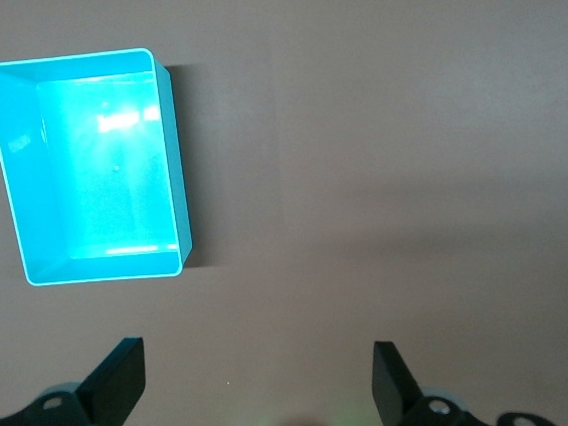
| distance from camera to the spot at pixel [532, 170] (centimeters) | 63.7 |
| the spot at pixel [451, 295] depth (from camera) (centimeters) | 67.9 |
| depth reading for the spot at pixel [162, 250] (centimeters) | 67.5 |
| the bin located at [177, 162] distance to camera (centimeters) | 62.4 |
